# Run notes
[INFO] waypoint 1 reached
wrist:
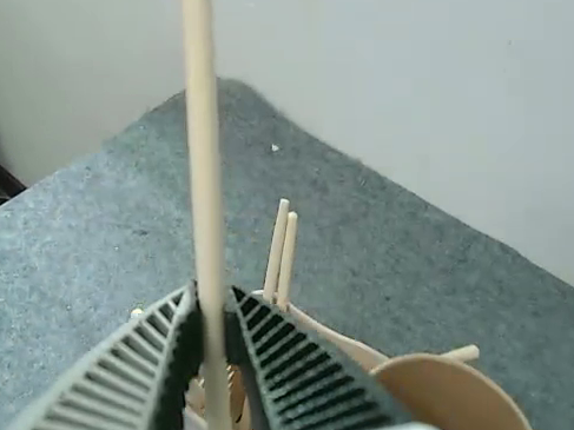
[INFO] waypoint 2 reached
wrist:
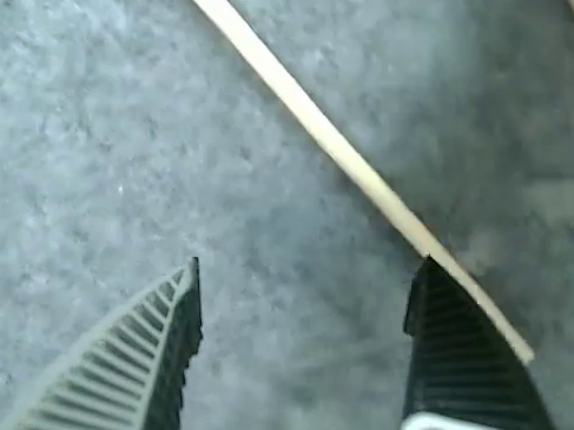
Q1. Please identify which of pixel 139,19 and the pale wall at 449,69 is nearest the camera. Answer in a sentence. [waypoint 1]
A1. Pretty sure it's the pale wall at 449,69.

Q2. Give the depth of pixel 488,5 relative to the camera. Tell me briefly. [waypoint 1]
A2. Estimated at 412mm.

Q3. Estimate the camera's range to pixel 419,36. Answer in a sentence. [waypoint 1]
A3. I'd say 457mm.

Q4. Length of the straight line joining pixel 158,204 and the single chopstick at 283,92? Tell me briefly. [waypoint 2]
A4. Around 44mm, point to point.

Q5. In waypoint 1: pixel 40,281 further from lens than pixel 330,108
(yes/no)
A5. No

